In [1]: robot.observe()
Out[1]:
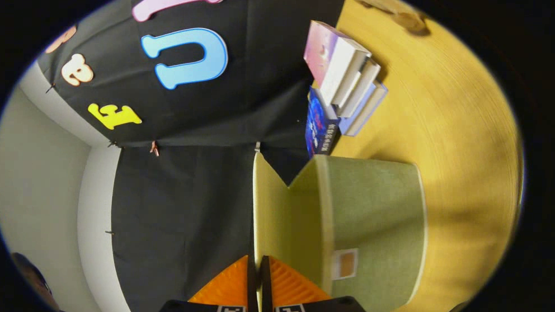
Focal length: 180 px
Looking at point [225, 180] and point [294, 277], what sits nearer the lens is point [294, 277].
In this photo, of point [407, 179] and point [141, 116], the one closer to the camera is point [407, 179].
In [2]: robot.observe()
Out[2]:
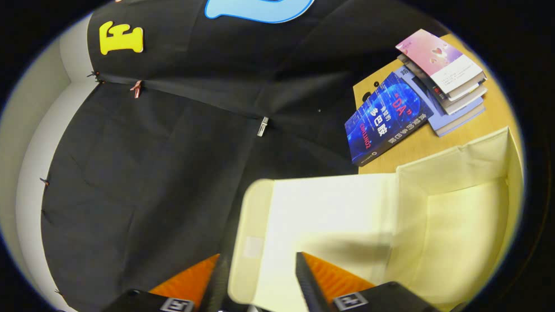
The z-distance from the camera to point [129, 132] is 642 millimeters.
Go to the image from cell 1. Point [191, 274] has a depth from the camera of 731 millimeters.
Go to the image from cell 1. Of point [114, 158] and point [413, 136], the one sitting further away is point [114, 158].
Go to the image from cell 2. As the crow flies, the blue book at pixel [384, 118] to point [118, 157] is 965 millimeters.
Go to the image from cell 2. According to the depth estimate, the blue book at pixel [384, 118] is 378 millimeters from the camera.
